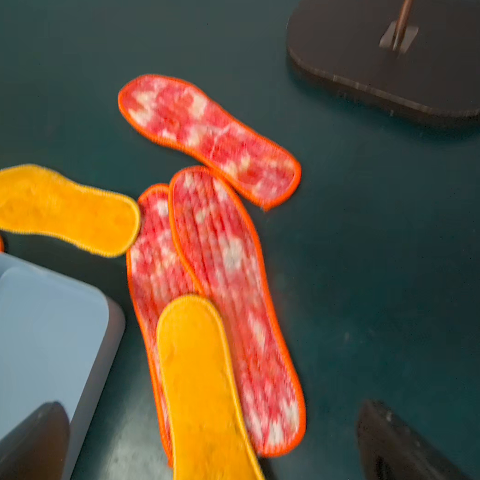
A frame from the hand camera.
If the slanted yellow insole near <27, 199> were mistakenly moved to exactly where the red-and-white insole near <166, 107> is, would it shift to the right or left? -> Right.
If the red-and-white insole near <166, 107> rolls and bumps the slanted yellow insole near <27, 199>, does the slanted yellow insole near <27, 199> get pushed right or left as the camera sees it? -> Left.
